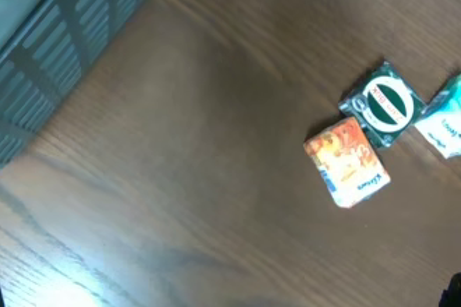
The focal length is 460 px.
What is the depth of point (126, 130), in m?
0.431
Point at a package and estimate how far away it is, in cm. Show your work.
Location: (341, 152)
Endpoints: (327, 129), (367, 197)
Size in the image = √((367 − 327)² + (197 − 129)²) = 79 px
True size ≈ 7.6 cm
Depth = focal length × true size ÷ size in the image = 460 × 7.6 ÷ 79 = 44.3 cm
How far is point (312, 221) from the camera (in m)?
0.449
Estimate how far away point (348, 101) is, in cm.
45.0
